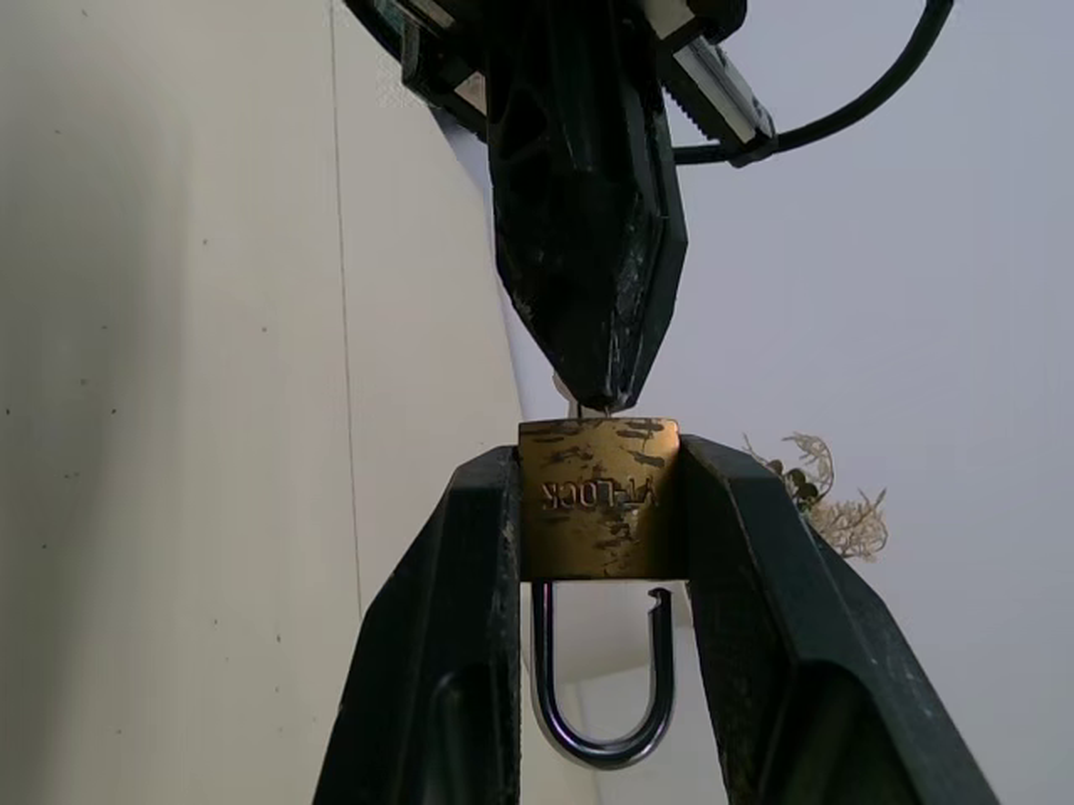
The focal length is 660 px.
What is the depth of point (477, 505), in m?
0.079
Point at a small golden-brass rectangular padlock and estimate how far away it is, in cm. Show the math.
Position in the image: (598, 477)
Edge pixels: (600, 420), (604, 578)
Size in pixels = sqrt((604 - 600)^2 + (578 - 420)^2) = 158 px
True size: about 2.2 cm
Depth = focal length * true size / size in pixels = 660 * 2.2 / 158 = 9.2 cm
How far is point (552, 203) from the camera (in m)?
0.098
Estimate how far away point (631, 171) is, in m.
0.095
